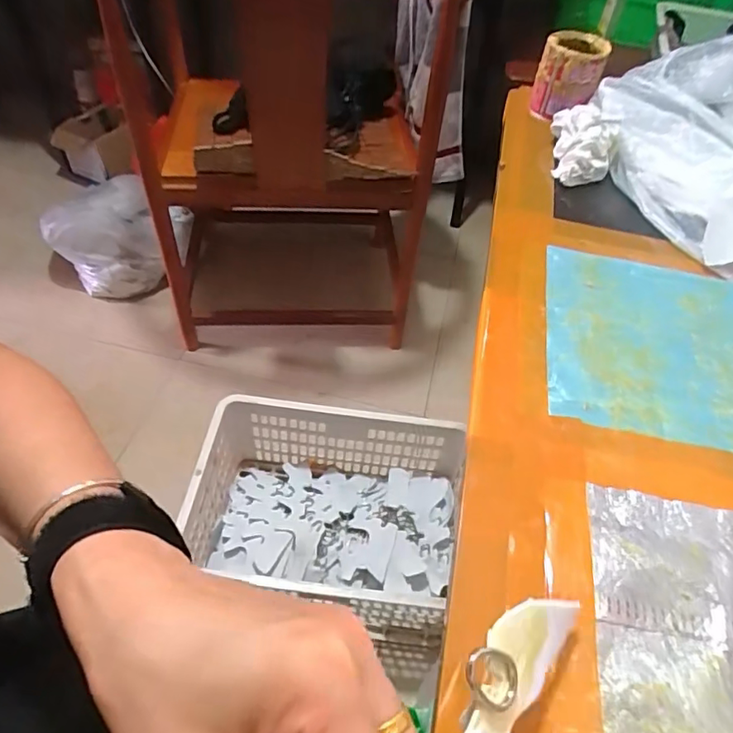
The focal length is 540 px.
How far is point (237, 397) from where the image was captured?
0.936m

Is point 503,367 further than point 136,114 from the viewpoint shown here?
No

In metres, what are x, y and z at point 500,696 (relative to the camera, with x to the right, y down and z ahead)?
(0.048, 0.118, 0.191)

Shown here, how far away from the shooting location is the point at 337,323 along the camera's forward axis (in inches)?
49.90

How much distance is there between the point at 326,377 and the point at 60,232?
706mm

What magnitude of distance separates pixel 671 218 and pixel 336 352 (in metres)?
0.916

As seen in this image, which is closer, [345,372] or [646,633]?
[646,633]

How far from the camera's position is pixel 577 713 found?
22.6cm

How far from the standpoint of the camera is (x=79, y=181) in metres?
1.656

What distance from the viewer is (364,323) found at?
125.8 centimetres

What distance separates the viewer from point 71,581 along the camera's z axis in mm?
190

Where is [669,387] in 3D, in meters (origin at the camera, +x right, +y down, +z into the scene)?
(0.196, 0.014, 0.347)

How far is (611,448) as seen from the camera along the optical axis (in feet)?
1.026

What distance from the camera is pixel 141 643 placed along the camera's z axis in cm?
16.6

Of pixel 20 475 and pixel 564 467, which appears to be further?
pixel 564 467

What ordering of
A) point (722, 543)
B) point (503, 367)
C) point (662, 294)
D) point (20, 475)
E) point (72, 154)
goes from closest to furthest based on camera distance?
1. point (20, 475)
2. point (722, 543)
3. point (503, 367)
4. point (662, 294)
5. point (72, 154)

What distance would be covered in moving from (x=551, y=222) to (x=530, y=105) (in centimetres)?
19.7

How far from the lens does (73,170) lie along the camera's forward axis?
1627 millimetres

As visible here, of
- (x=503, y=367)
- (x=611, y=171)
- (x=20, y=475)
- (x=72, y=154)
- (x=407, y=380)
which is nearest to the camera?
(x=20, y=475)

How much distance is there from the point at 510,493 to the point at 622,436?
8.4 cm

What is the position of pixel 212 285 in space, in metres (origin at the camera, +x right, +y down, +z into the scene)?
(-0.504, -0.263, 1.749)

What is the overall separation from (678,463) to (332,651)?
0.800 feet

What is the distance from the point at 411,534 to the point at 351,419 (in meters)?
0.216
